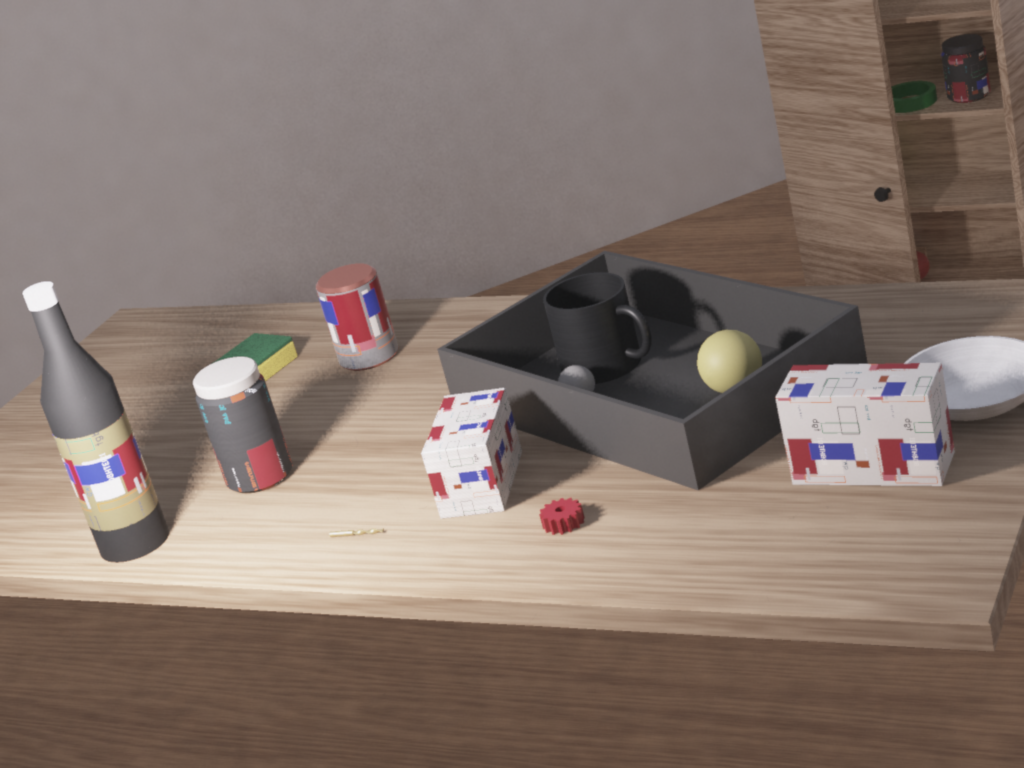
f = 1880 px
In camera coordinates, the box near 472,453 has a depth of six feet.
The range from the camera to the bottle near 95,439 is six feet.
From where the picture was taken, the mug near 596,325 is about seven feet away.
As for the surface at 235,470 and the surface at 556,268, the farther away is the surface at 556,268.
